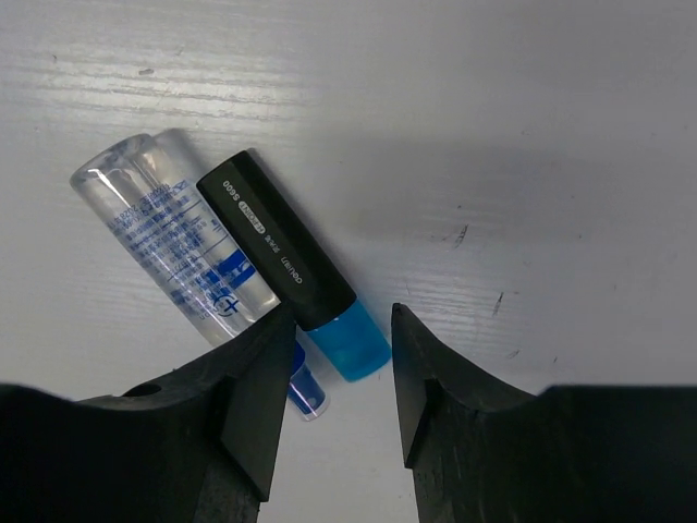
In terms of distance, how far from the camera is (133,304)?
0.188 metres

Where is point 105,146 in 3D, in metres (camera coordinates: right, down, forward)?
(-0.097, -0.043, 0.162)

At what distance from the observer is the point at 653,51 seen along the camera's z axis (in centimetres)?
14.9

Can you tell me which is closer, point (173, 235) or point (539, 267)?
point (173, 235)

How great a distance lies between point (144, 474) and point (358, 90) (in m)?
0.136

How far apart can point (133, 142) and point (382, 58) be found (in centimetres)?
9.1

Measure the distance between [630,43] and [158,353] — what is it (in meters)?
0.229

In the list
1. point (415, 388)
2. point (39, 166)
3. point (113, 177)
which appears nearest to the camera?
point (415, 388)

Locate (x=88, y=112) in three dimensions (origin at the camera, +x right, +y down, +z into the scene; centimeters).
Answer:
(-10.0, -5.4, 15.7)

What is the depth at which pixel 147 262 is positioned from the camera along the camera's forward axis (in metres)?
0.153

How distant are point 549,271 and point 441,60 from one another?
0.097 metres

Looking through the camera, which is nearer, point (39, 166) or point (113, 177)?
point (113, 177)

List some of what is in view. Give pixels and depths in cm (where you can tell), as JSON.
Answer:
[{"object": "blue marker", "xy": [289, 262], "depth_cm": 16.3}, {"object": "clear tube", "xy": [180, 240]}]

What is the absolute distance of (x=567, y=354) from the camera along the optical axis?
0.647 feet

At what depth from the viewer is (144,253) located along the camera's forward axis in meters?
0.151

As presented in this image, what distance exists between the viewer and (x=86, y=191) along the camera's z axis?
0.468ft

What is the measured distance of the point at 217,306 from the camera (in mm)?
161

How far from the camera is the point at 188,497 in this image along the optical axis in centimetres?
6.6
